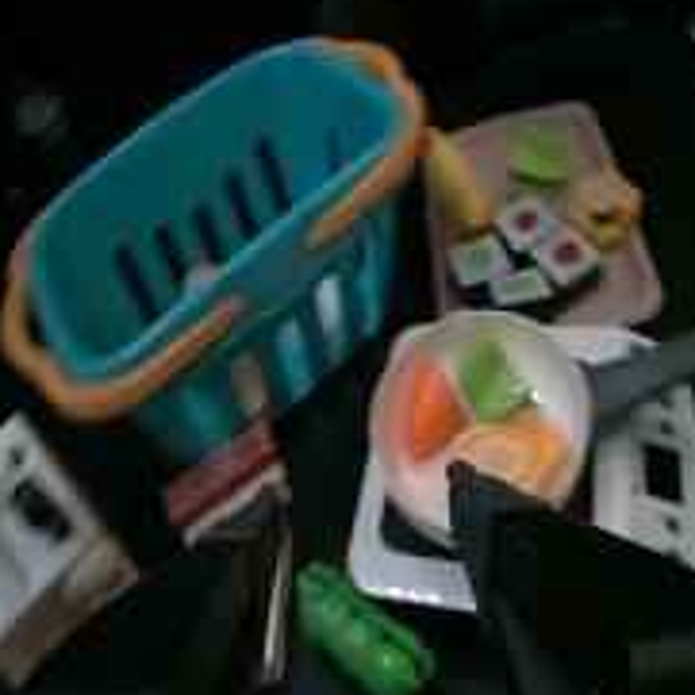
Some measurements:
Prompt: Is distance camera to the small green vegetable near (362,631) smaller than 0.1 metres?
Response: Nope.

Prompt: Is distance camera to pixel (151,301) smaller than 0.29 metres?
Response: Nope.

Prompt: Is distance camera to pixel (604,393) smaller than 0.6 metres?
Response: Yep.

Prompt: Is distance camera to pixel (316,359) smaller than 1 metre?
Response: Yep.

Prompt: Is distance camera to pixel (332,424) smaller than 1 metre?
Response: Yep.

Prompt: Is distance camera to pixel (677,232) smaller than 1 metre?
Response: Yep.

